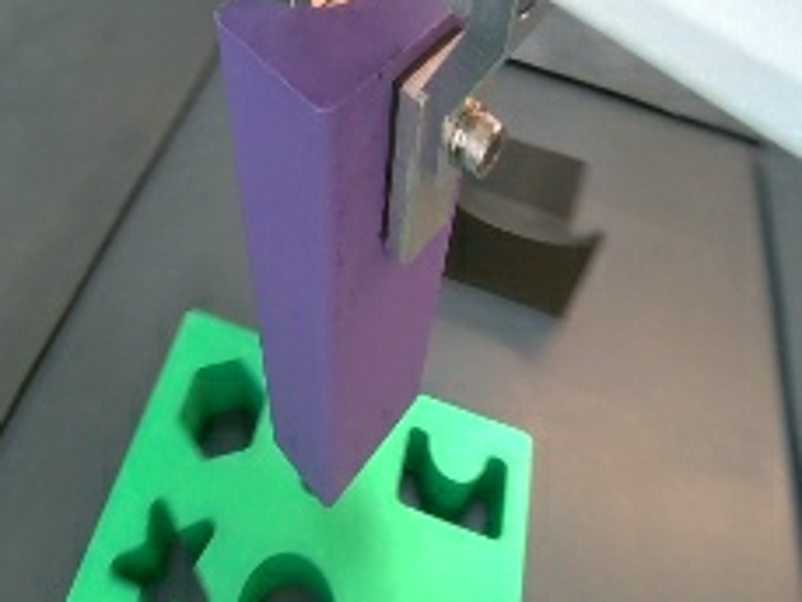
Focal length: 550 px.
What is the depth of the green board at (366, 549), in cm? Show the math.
True size ≈ 23.5 cm
Edges: (98, 529), (524, 562)
Size in pixels = sqrt((524 - 98)^2 + (562 - 529)^2) = 427 px
Depth = focal length * true size / size in pixels = 550 * 23.5 / 427 = 30.3 cm
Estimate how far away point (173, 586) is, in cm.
32.9
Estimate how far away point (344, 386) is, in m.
0.182
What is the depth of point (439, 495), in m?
0.339
